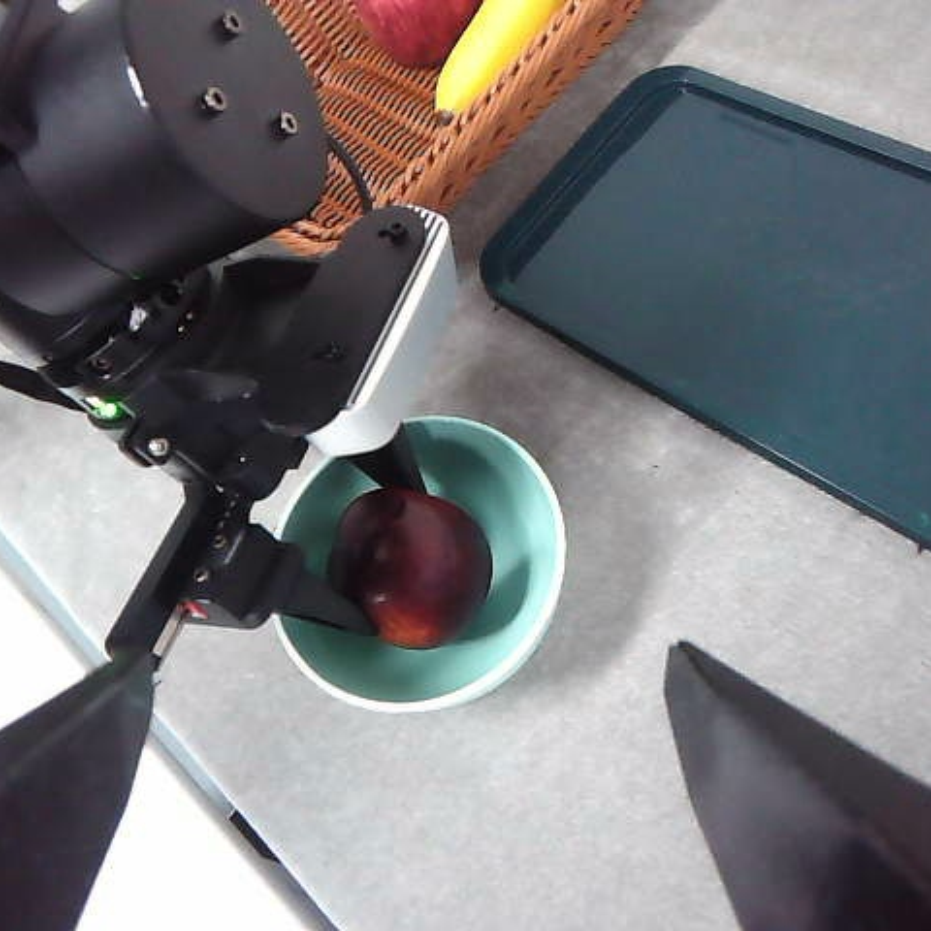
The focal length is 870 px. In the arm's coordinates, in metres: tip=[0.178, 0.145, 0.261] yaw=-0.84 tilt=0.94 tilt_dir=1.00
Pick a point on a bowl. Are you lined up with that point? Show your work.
Bowl: pixel (534, 509)
Going straight down, the gripper lands at: (627, 858)
Gap right in the picture: about -0.017 m
Gap up in the picture: about 0.125 m
Picture right, in the arm's axes = (cos(yaw), sin(yaw)) = (cos(-0.84), sin(-0.84)) = (0.667, -0.745)
Picture up, in the arm's axes = (-sin(yaw), cos(yaw)) = (0.745, 0.667)
Move = gap right * picture right + gap up * picture up = -0.017 * (0.667, -0.745) + 0.125 * (0.745, 0.667) = (0.082, 0.096) m
Goal = tip + move = (0.178, 0.145) + (0.082, 0.096) = (0.260, 0.241) m
Length of the move = sqrt(0.082^2 + 0.096^2) = 0.126 m
Lined up (within 0.02 m)? 0.126 >= 0.02, so no
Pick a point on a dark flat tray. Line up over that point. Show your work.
Dark flat tray: pixel (782, 291)
Going straight down, the gripper lands at: (627, 858)
Gap right in the picture: about 0.097 m
Gap up in the picture: about 0.229 m
Picture right, in the arm's axes = (cos(yaw), sin(yaw)) = (cos(-0.84), sin(-0.84)) = (0.667, -0.745)
Picture up, in the arm's axes = (-sin(yaw), cos(yaw)) = (0.745, 0.667)
Move = gap right * picture right + gap up * picture up = 0.097 * (0.667, -0.745) + 0.229 * (0.745, 0.667) = (0.235, 0.080) m
Goal = tip + move = (0.178, 0.145) + (0.235, 0.080) = (0.413, 0.225) m
Length of the move = sqrt(0.235^2 + 0.080^2) = 0.248 m
Lined up to begin with (within 0.02 m)? 0.248 >= 0.02, so no
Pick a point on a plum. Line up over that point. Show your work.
Plum: pixel (408, 567)
Going straight down, the gripper lands at: (627, 858)
Gap right in the picture: about -0.059 m
Gap up in the picture: about 0.092 m
Picture right, in the arm's axes = (cos(yaw), sin(yaw)) = (cos(-0.84), sin(-0.84)) = (0.667, -0.745)
Picture up, in the arm's axes = (-sin(yaw), cos(yaw)) = (0.745, 0.667)
Move = gap right * picture right + gap up * picture up = -0.059 * (0.667, -0.745) + 0.092 * (0.745, 0.667) = (0.029, 0.105) m
Goal = tip + move = (0.178, 0.145) + (0.029, 0.105) = (0.207, 0.250) m
Length of the move = sqrt(0.029^2 + 0.105^2) = 0.109 m
Lined up to begin with (within 0.02 m)? 0.109 >= 0.02, so no
